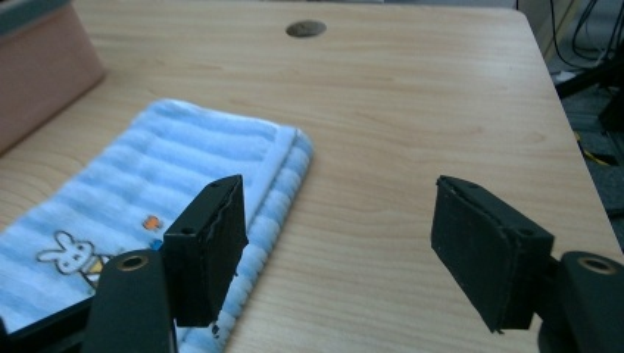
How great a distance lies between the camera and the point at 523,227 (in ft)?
0.223

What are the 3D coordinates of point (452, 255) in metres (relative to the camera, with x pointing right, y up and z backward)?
(0.040, -0.022, -0.089)

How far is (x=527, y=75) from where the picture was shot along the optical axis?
11.25 inches

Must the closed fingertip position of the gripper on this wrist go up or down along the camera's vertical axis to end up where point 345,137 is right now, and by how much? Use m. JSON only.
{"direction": "up", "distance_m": 0.036}

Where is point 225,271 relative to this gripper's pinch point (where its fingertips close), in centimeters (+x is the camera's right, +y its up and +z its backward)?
(-3.1, -1.8, 3.0)

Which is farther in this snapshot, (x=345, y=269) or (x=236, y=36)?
(x=236, y=36)

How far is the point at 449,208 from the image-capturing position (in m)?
0.090

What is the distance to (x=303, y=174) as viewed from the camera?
21.5cm

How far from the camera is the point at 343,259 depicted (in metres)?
0.178

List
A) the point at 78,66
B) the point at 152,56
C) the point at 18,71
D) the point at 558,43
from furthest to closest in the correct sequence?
the point at 558,43
the point at 152,56
the point at 78,66
the point at 18,71

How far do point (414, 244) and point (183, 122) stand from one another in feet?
0.597

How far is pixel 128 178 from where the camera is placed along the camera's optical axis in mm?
206

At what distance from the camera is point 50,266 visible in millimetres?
168

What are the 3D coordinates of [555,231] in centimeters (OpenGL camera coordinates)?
(13.8, -3.2, -18.0)

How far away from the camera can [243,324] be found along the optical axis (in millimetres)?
158

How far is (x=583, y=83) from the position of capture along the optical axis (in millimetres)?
965

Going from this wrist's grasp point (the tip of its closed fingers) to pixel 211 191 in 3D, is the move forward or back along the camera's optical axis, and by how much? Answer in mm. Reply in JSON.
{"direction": "back", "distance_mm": 24}

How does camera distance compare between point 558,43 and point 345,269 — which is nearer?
point 345,269

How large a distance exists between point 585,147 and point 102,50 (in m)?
1.280

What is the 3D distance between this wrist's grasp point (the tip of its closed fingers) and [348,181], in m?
0.106

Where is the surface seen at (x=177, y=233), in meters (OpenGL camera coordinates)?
(-0.028, -0.012, -0.067)

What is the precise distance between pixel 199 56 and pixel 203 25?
87 mm

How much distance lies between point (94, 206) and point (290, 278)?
0.126 metres

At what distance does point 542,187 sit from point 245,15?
395 mm

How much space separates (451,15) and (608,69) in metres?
0.892

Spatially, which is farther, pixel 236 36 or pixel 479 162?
pixel 236 36

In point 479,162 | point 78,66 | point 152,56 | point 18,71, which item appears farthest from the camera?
point 152,56
